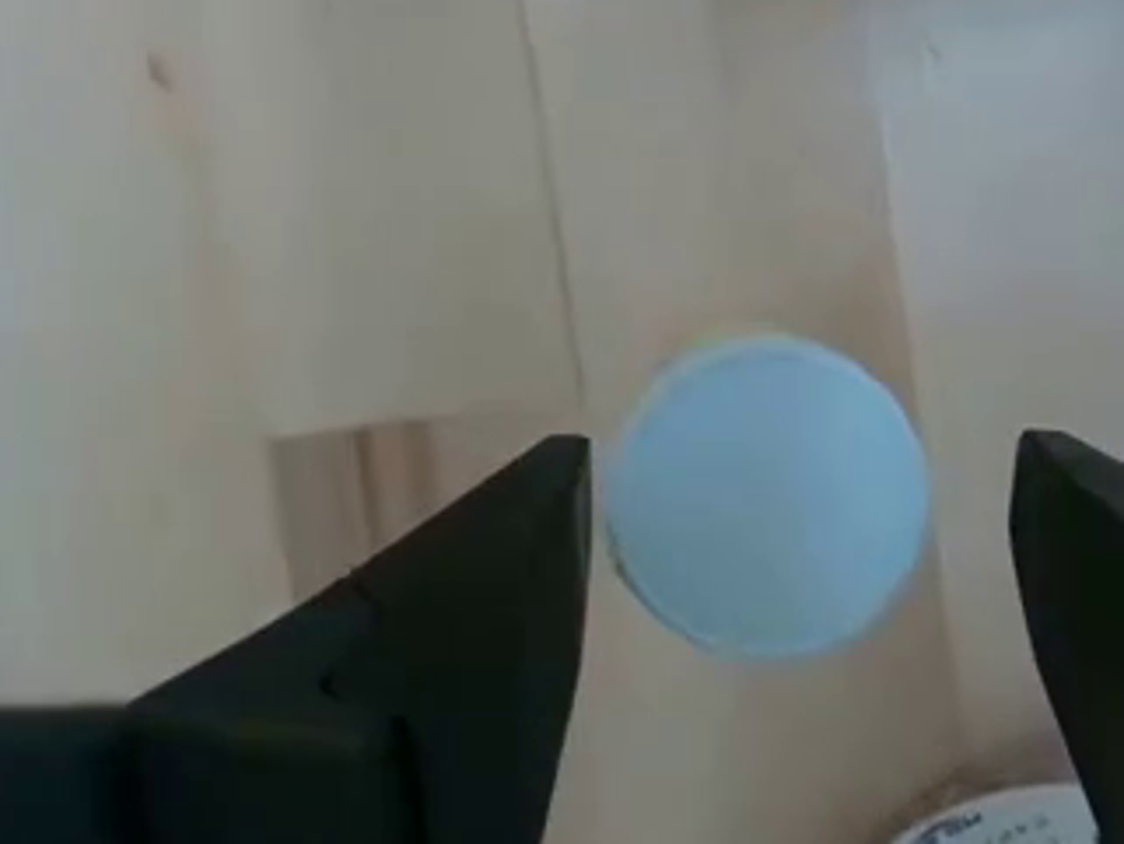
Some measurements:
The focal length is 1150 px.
- will need to grip the white-capped bottle at pixel (765, 495), how wide is it
Use m. Number only.
= 0.025
